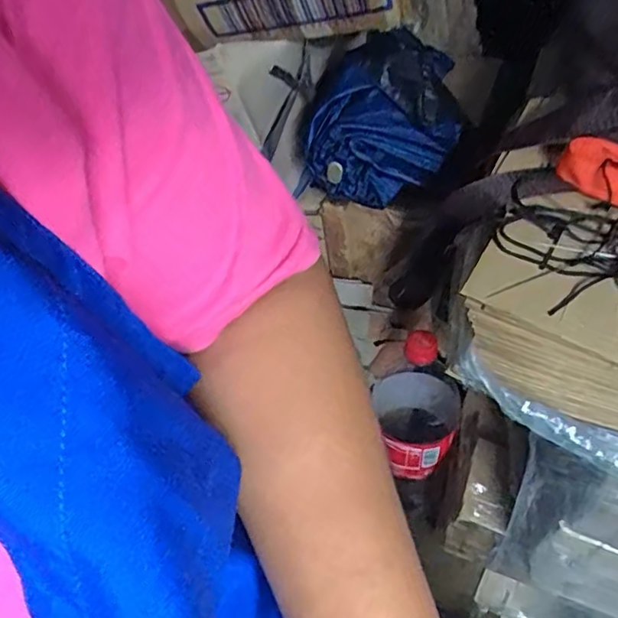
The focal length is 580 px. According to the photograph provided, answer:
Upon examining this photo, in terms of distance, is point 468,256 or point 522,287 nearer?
point 522,287

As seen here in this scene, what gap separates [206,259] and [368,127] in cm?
33.6

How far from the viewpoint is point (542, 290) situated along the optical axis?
36.5 cm

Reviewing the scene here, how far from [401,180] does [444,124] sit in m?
0.062

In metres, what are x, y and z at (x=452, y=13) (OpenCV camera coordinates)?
(0.177, -0.365, 0.722)

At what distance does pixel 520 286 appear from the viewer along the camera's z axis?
36.7cm

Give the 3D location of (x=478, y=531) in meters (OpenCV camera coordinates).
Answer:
(0.159, 0.209, 0.546)

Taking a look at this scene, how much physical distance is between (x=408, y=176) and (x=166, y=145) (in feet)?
1.182

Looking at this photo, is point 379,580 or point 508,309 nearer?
point 379,580

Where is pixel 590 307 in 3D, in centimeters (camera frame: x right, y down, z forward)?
(17.4, -0.1, 36.0)

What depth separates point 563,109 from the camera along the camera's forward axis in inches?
16.37

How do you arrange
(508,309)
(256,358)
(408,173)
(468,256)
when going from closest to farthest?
(256,358) → (508,309) → (468,256) → (408,173)

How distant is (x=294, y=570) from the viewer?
0.217 metres

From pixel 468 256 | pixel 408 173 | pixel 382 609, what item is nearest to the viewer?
pixel 382 609

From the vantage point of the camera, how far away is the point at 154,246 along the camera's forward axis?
21.0 cm

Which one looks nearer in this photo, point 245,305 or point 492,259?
point 245,305

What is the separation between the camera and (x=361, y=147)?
524mm

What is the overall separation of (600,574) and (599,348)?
0.202 meters

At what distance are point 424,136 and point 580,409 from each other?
28.3 centimetres

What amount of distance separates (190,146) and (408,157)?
35.1 cm

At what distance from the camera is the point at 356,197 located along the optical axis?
555mm

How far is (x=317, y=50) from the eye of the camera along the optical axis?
0.561 m

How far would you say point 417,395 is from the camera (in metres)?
0.672
